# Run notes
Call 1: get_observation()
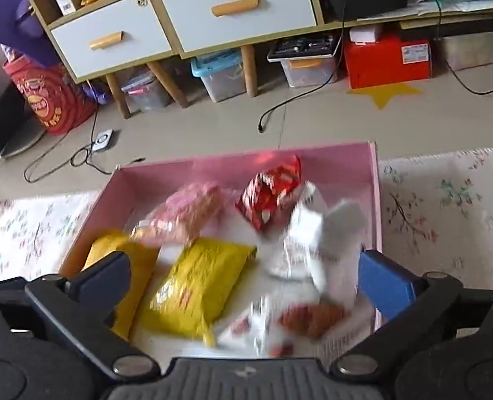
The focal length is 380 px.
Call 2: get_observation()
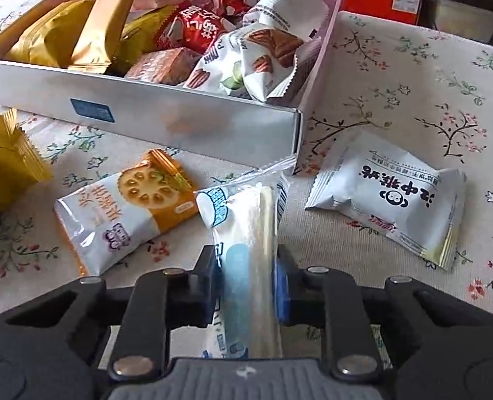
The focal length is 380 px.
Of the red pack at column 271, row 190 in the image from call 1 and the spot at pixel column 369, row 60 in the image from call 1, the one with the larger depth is the spot at pixel column 369, row 60 in the image from call 1.
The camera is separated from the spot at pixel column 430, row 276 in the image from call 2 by 169 mm.
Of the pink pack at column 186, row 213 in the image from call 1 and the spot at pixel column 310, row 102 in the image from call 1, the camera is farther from the spot at pixel column 310, row 102 in the image from call 1.
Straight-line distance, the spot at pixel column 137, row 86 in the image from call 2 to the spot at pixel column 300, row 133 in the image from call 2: 87 mm.
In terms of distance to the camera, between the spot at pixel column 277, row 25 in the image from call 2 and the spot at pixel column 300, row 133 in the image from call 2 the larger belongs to the spot at pixel column 277, row 25 in the image from call 2.
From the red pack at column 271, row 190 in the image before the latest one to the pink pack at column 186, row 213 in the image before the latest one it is 69 mm.
